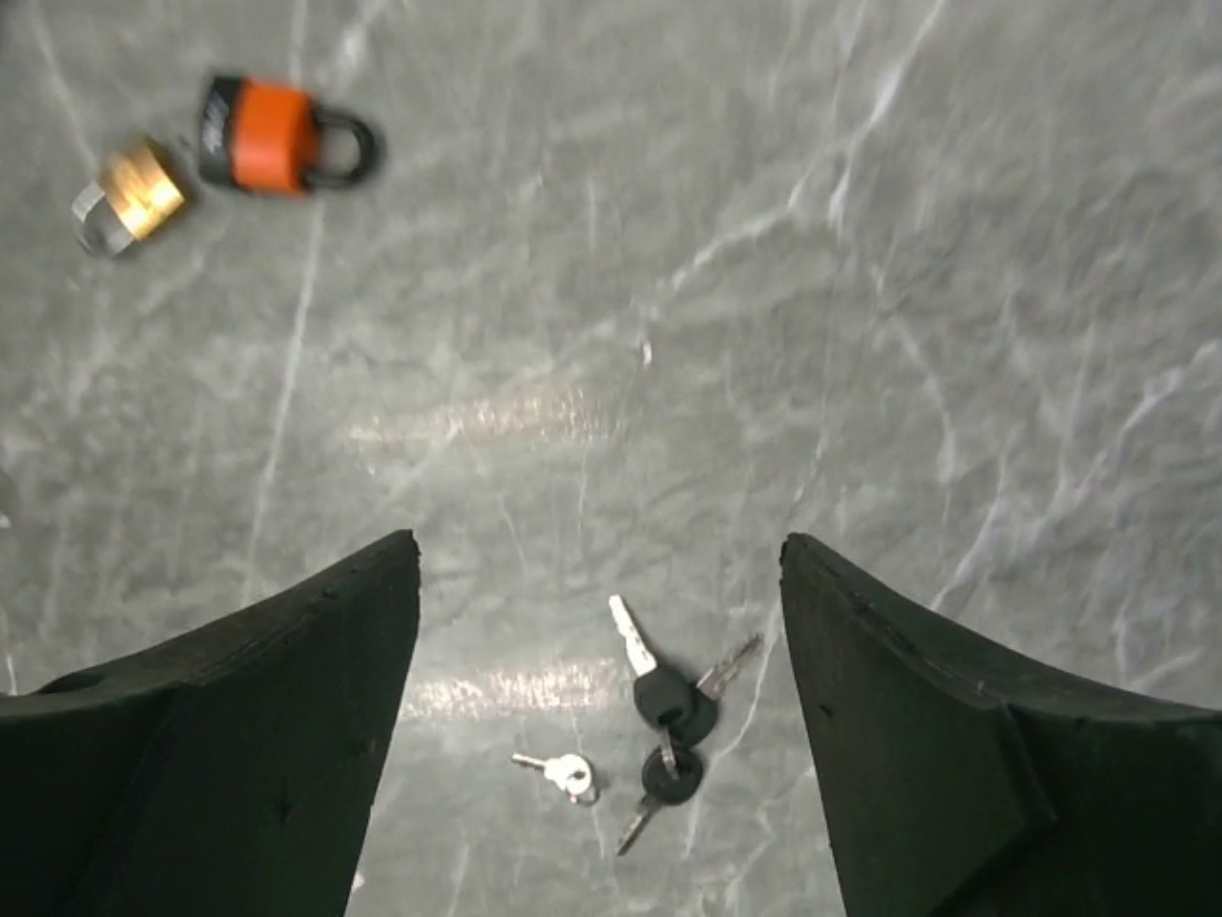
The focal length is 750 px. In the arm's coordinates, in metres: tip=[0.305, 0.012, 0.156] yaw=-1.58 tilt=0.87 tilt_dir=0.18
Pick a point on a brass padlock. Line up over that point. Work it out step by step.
Brass padlock: pixel (138, 191)
Spot straight below the gripper: (699, 493)
Error right in the image ≈ -0.248 m
Error up in the image ≈ 0.132 m
Image right, in the arm's axes = (cos(yaw), sin(yaw)) = (cos(-1.58), sin(-1.58)) = (-0.009, -1.000)
Image up, in the arm's axes = (-sin(yaw), cos(yaw)) = (1.000, -0.009)
Move = error right × image right + error up × image up = -0.248 × (-0.009, -1.000) + 0.132 × (1.000, -0.009) = (0.134, 0.247) m
Goal = tip + move = (0.305, 0.012) + (0.134, 0.247) = (0.439, 0.259) m
Length of the move = √(0.134² + 0.247²) = 0.281 m
Lined up before the move (within 0.02 m)? 0.281 ≥ 0.02, so no
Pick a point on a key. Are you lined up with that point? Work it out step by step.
Key: pixel (669, 791)
Spot straight below the gripper: (699, 493)
Error right in the image ≈ -0.011 m
Error up in the image ≈ -0.117 m
Image right, in the arm's axes = (cos(yaw), sin(yaw)) = (cos(-1.58), sin(-1.58)) = (-0.009, -1.000)
Image up, in the arm's axes = (-sin(yaw), cos(yaw)) = (1.000, -0.009)
Move = error right × image right + error up × image up = -0.011 × (-0.009, -1.000) + (-0.117) × (1.000, -0.009) = (-0.117, 0.012) m
Goal = tip + move = (0.305, 0.012) + (-0.117, 0.012) = (0.188, 0.024) m
Length of the move = √((-0.117)² + 0.012²) = 0.118 m
Lined up (within 0.02 m)? 0.118 ≥ 0.02, so no
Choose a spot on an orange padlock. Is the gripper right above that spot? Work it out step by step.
Orange padlock: pixel (260, 128)
Spot straight below the gripper: (699, 493)
Error right in the image ≈ -0.177 m
Error up in the image ≈ 0.149 m
Image right, in the arm's axes = (cos(yaw), sin(yaw)) = (cos(-1.58), sin(-1.58)) = (-0.009, -1.000)
Image up, in the arm's axes = (-sin(yaw), cos(yaw)) = (1.000, -0.009)
Move = error right × image right + error up × image up = -0.177 × (-0.009, -1.000) + 0.149 × (1.000, -0.009) = (0.151, 0.176) m
Goal = tip + move = (0.305, 0.012) + (0.151, 0.176) = (0.456, 0.188) m
Length of the move = √(0.151² + 0.176²) = 0.232 m
Lined up (within 0.02 m)? 0.232 ≥ 0.02, so no
